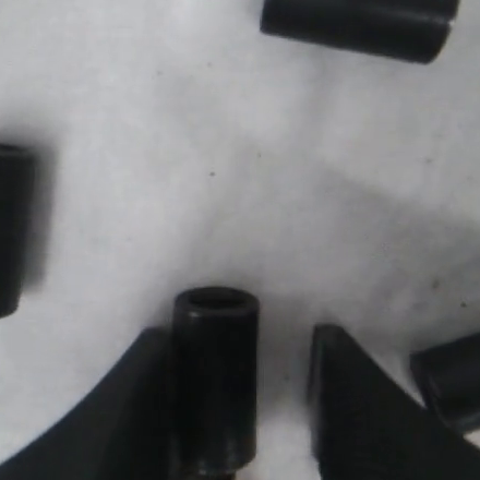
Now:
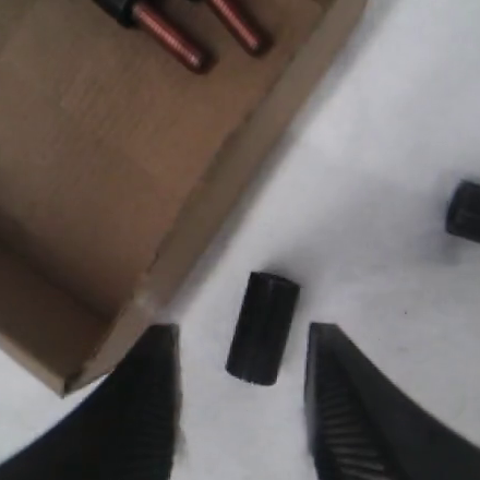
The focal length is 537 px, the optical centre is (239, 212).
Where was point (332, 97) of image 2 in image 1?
out of view
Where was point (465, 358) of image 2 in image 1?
[307, 229]
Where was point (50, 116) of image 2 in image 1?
out of view
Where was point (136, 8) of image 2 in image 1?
out of view
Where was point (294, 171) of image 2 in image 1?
out of view
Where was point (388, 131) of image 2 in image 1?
out of view
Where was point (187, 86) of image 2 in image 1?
out of view
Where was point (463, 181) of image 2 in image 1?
out of view
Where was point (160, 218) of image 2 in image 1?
out of view
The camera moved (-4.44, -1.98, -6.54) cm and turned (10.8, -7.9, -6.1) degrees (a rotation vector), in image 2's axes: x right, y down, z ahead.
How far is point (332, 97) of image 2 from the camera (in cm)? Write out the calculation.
In image 1: out of view, so can't triangulate
Estimated depth ≈ 18.4 cm
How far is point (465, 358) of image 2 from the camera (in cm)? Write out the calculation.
In image 1: (307, 229)
Lens distortion: small
Corrected for the turn = (307, 229) rotated by (-10.8, 7.9, 6.1) degrees = (379, 346)
Disparity in x = 379 - 465 = -86 px
Pixels from centre = 379 - 239 = 140 px
Depth = (focal length * move right - pixels from centre * move ahead) / disparity = (537 * (-4.44) - 140 * (-6.54)) / (-86) = (-2384.28 - (-915.6)) / (-86) = -1468.68 / (-86) = 17.1 cm
